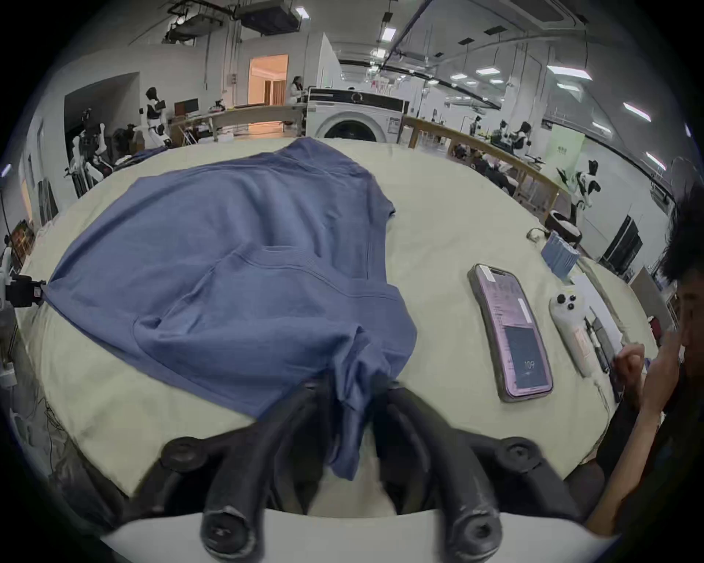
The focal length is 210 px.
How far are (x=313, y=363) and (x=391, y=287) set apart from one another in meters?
0.096

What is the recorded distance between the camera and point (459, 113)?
15.581 ft

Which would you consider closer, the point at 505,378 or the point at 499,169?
the point at 505,378

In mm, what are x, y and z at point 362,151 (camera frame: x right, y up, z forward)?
(36, 430, 600)

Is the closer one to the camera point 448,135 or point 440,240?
point 440,240

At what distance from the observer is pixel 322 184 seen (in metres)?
0.315

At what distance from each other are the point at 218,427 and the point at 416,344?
0.527 feet

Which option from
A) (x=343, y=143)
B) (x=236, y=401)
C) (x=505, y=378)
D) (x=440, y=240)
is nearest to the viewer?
(x=236, y=401)

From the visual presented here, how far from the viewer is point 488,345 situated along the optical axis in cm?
16.5

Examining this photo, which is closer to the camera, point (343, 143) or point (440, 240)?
point (440, 240)

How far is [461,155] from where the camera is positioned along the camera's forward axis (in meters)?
4.756

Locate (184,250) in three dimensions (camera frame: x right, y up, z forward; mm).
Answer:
(-187, 35, 182)

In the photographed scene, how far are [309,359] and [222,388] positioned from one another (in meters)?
0.070

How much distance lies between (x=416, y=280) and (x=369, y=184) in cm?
20.1

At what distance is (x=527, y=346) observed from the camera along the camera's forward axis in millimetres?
158

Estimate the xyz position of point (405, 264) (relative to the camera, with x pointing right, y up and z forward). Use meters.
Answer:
(0.059, 0.019, 0.225)

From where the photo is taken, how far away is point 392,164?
20.19 inches

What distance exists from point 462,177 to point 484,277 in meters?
0.578

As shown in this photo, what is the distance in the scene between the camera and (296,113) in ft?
3.690

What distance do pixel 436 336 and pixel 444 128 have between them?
139.3 cm

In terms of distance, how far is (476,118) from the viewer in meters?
4.057

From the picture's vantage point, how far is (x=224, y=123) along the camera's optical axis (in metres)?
1.075

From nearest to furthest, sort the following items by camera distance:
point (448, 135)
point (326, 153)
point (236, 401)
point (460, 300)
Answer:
point (236, 401) → point (460, 300) → point (326, 153) → point (448, 135)
